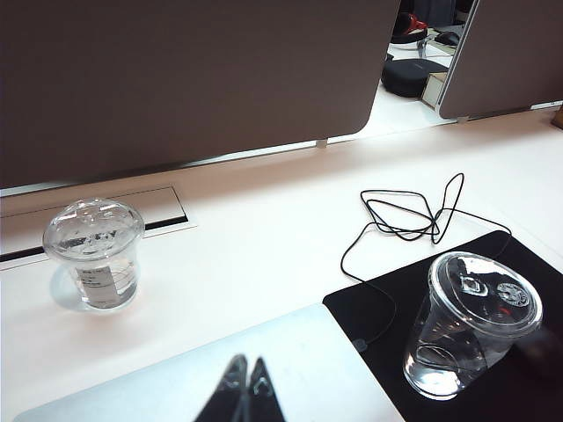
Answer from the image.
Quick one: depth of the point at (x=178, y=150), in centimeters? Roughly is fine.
Approximately 67 centimeters.
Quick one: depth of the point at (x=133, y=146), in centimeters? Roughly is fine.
Approximately 63 centimeters.
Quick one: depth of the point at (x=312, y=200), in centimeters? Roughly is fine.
Approximately 68 centimeters.
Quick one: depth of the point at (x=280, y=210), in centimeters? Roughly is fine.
Approximately 65 centimeters.
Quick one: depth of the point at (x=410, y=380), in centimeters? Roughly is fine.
Approximately 43 centimeters.
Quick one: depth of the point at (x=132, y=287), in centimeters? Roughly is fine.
Approximately 47 centimeters.
